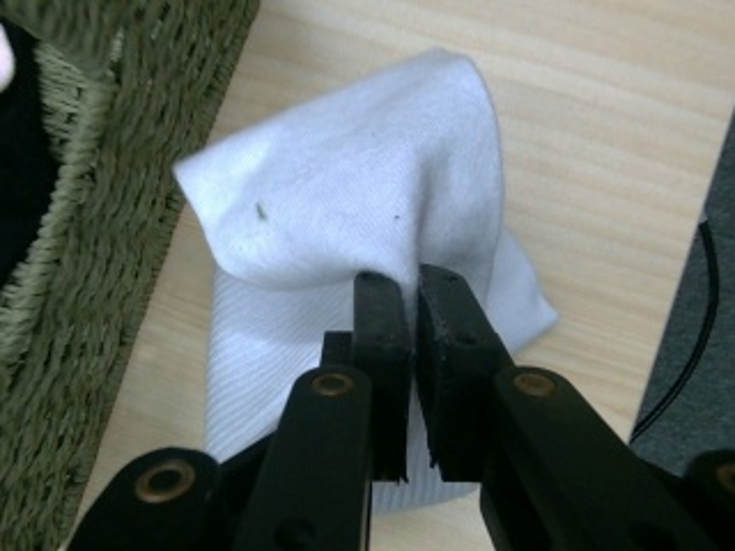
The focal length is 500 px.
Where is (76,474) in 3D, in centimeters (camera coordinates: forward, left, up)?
(18.9, 11.2, -7.6)

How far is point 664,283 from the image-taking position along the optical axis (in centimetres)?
18.6

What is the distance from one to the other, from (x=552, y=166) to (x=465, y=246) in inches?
2.95

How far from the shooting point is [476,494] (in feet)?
0.62

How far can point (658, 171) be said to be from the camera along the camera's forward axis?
0.19m

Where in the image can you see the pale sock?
[359,196]

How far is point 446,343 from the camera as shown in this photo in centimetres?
7.8

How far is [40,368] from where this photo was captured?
14.5 centimetres

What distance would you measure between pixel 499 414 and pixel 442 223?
63 mm

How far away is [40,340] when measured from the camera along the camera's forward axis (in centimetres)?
14.0

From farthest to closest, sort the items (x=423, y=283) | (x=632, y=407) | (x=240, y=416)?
(x=632, y=407) → (x=240, y=416) → (x=423, y=283)

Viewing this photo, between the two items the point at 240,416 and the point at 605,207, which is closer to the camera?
the point at 240,416

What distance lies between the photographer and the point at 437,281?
10.4cm

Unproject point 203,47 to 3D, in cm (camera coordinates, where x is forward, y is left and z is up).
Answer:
(17.3, 5.7, 8.0)

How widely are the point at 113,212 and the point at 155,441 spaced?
0.318 ft

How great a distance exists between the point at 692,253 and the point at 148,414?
2.785 feet

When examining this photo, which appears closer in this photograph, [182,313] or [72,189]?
[72,189]

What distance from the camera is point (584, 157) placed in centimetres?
19.0
